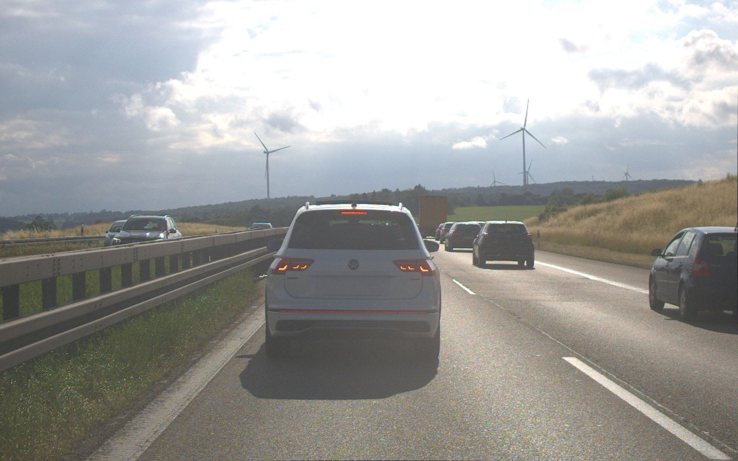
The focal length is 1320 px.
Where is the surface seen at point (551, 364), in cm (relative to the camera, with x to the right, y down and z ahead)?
(192, 144, 1372)

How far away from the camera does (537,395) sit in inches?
442

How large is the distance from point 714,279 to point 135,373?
10425 millimetres

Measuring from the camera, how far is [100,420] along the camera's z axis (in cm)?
953

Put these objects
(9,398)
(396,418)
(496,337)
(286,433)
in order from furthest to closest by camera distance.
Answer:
(496,337)
(396,418)
(286,433)
(9,398)

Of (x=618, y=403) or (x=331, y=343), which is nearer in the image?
(x=618, y=403)

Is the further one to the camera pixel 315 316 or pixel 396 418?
pixel 315 316

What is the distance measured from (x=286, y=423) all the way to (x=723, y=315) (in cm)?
1144

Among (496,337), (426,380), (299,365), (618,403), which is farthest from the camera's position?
(496,337)

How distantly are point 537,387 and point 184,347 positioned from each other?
151 inches

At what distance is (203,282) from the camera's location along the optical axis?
19182mm

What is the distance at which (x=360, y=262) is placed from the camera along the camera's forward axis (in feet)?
41.8

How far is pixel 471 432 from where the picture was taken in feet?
31.0

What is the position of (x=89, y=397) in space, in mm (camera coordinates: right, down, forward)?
(-1999, 1231, 9514)

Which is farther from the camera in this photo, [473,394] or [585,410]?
[473,394]

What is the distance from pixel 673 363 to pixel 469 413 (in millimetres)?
4172

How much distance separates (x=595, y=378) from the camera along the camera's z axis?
12556 mm

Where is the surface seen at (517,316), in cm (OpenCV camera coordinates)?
(235, 140, 2050)

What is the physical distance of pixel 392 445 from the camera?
878cm

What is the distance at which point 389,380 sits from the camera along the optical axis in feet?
40.2

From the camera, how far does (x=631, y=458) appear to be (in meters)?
8.46

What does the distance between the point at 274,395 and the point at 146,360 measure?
1.38 meters

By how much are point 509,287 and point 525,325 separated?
9.63m
